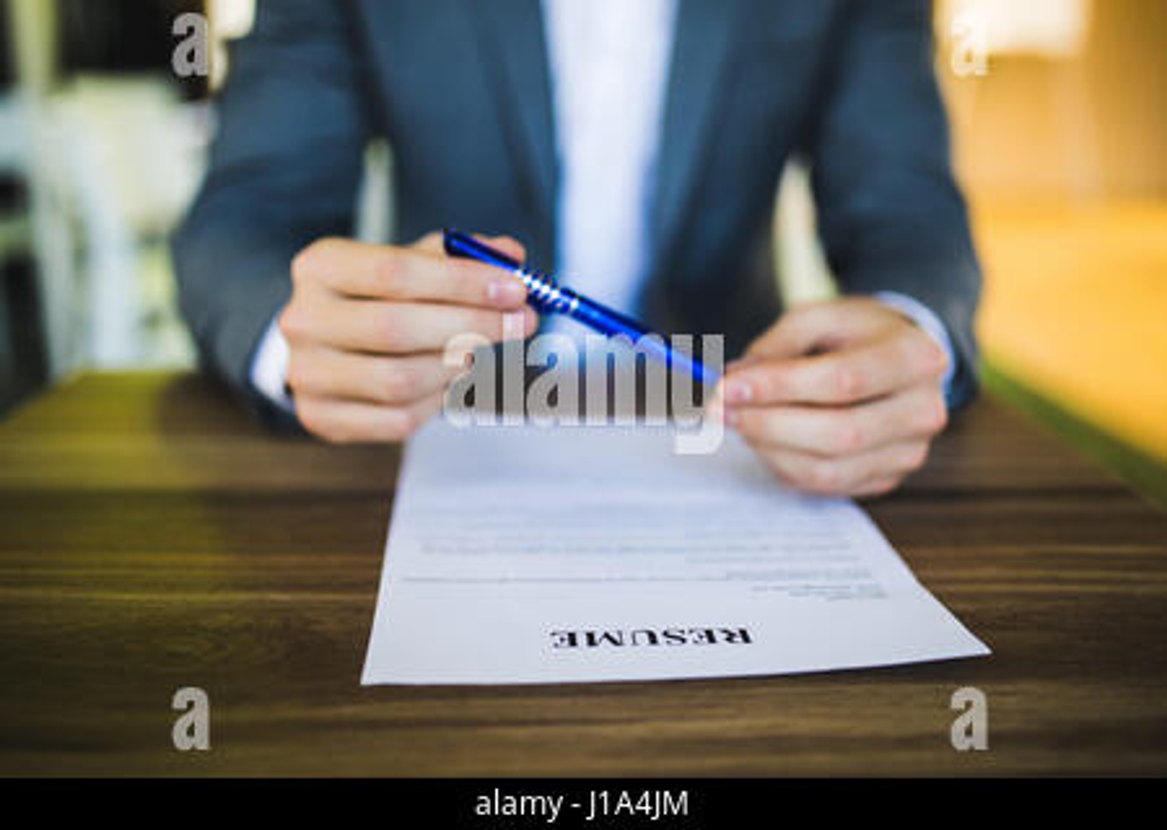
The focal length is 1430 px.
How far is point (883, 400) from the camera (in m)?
0.578
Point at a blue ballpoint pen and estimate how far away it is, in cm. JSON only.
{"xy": [579, 307], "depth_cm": 54.9}
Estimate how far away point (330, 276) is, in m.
0.569
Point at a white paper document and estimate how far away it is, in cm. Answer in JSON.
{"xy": [634, 566], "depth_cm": 52.0}
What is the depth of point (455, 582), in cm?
50.7
